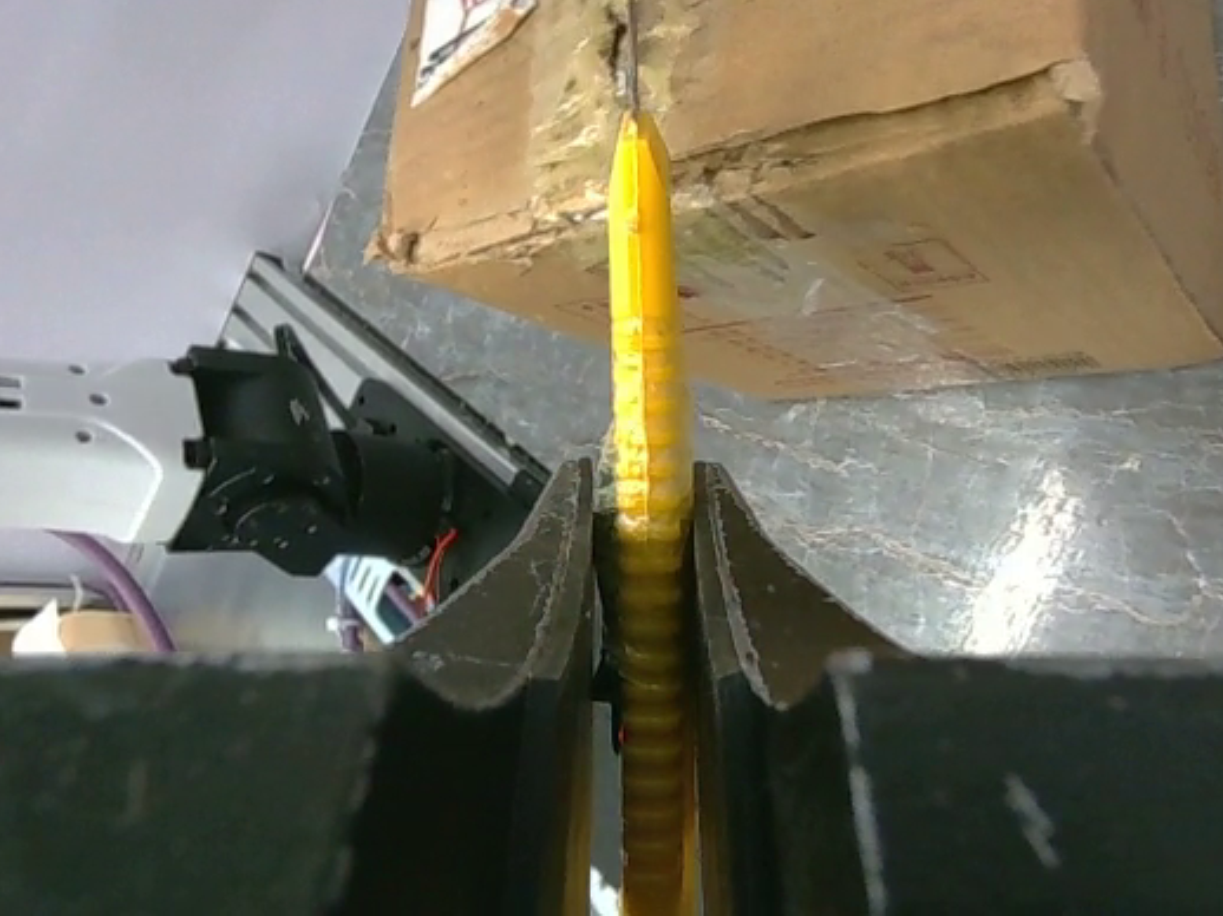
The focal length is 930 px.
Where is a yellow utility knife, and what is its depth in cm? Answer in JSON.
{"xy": [650, 305], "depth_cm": 11.4}
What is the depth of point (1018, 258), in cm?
20.6
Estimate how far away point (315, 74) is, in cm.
68.5
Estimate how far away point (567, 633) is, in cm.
8.2
